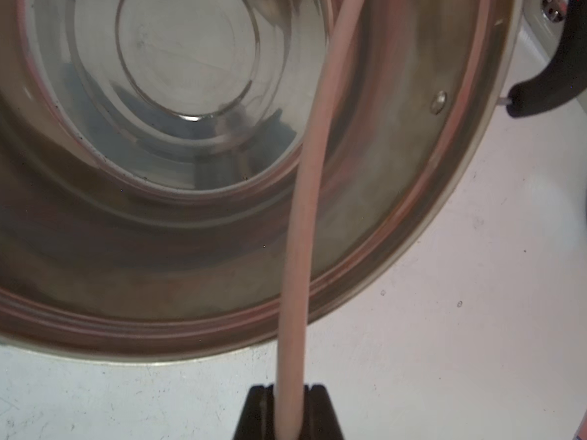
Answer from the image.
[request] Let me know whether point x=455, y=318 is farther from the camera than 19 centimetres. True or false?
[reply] true
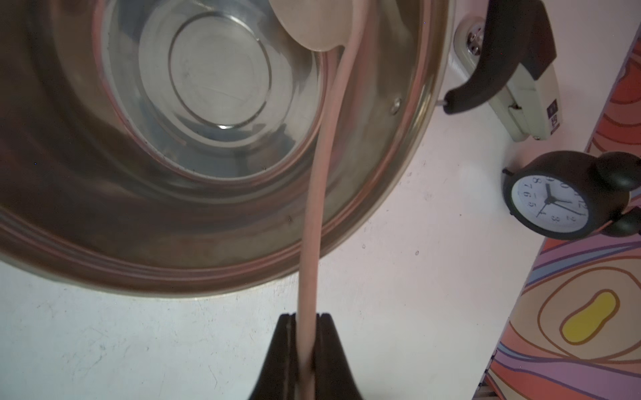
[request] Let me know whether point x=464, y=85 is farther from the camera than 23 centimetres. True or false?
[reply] false
